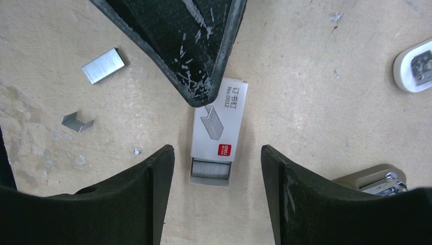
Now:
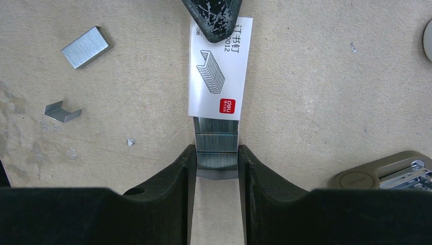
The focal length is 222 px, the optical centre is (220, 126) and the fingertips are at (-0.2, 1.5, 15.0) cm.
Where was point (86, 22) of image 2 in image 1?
[105, 43]
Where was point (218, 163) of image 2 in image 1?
[211, 171]
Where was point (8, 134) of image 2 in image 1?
[21, 141]
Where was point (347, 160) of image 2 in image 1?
[331, 171]
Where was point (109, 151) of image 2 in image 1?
[117, 159]
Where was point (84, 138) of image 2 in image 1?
[94, 147]
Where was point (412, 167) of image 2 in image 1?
[387, 178]
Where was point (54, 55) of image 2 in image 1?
[73, 71]
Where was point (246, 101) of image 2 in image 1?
[243, 121]
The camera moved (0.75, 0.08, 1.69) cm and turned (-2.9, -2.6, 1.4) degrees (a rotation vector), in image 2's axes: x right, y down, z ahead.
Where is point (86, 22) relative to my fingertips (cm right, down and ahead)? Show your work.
Same point in image 1: (105, 43)
Lens distortion: small
Without the rotation = (105, 43) rotated by (2.9, 2.6, -1.4) degrees = (113, 35)
Shift in x = 113 - 86 = 27 px
Pixels from centre = 113 - 220 = -107 px
Depth = (focal length × move right - pixels from centre × move ahead) / shift = (222 × 0.75 - (-107) × 1.69) / 27 = (166.5 - (-180.83)) / 27 = 347.33 / 27 = 12.9 cm
Right of the camera = (x - centre x) × depth / focal length = (86 - 220) × 12.9 / 222 = -7.8 cm
Down from the camera = (y - centre y) × depth / focal length = (22 - 126) × 12.9 / 222 = -6.0 cm
From the fingertips = (right, down, depth) - fingertips = (-7.8, -6.0, 12.9) - (-0.2, 1.5, 15.0) = (-7.6, -7.5, -2.1) cm
Between the fingers? no
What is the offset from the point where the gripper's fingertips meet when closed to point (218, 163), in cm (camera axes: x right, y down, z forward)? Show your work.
Same point in image 1: (211, 171)
Lens distortion: small
Without the rotation = (211, 171) rotated by (2.9, 2.6, -1.4) degrees = (222, 159)
Shift in x = 222 - 218 = 4 px, too small to triangulate
Depth by eye ≈ 14.4 cm
Right of the camera = (x - centre x) × depth / focal length = (218 - 220) × 14.4 / 222 = -0.1 cm
Down from the camera = (y - centre y) × depth / focal length = (163 - 126) × 14.4 / 222 = 2.4 cm
From the fingertips = (right, down, depth) - fingertips = (-0.1, 2.4, 14.4) - (-0.2, 1.5, 15.0) = (0.1, 0.9, -0.6) cm
Between the fingers? yes
